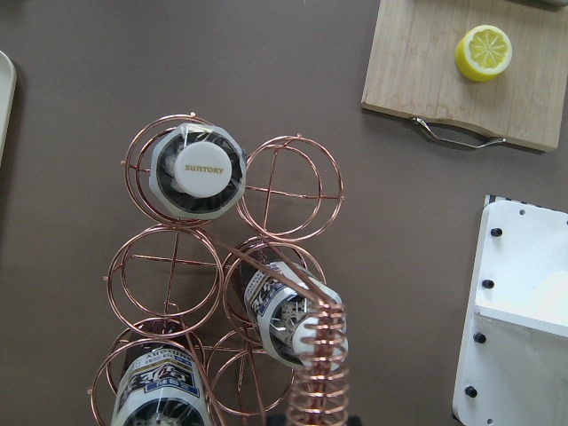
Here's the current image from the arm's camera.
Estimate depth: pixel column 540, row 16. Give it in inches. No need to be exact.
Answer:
approximately 19 in
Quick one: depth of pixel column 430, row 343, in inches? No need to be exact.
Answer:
approximately 18 in
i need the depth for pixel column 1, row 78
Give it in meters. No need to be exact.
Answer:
approximately 0.45 m
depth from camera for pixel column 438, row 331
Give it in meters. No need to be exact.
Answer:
approximately 0.47 m
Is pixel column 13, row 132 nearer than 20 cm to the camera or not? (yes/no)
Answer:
no
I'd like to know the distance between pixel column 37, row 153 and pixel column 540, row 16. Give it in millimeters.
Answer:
approximately 604 mm
